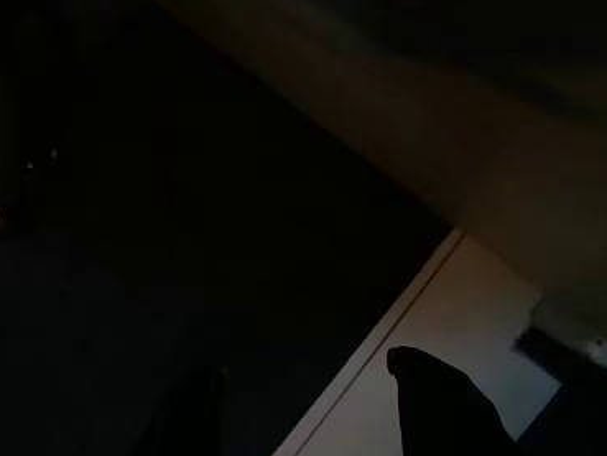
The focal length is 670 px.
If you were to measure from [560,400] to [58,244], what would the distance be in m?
0.607

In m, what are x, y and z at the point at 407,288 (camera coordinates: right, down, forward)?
(0.111, 0.067, 0.731)

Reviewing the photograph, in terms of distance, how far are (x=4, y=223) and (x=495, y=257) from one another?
0.510 m

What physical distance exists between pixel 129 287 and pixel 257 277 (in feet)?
0.423

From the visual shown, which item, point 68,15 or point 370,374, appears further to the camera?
point 370,374

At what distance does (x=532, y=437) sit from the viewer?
821mm

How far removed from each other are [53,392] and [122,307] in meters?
0.119

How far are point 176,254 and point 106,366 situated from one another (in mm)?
141

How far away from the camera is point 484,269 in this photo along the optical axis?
0.750 meters

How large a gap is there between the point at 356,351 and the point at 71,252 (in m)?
0.324

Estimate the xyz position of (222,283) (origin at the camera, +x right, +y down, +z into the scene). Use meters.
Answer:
(-0.082, 0.057, 0.670)

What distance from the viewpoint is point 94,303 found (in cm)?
64.1

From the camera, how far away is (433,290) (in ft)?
2.433

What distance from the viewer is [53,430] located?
671mm

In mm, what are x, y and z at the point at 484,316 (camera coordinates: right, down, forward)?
(205, 102, 771)

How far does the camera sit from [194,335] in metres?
0.679

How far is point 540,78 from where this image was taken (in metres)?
0.154

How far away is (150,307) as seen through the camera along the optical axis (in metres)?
0.657

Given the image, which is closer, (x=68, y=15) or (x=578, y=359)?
(x=68, y=15)

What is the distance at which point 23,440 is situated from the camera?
2.186ft
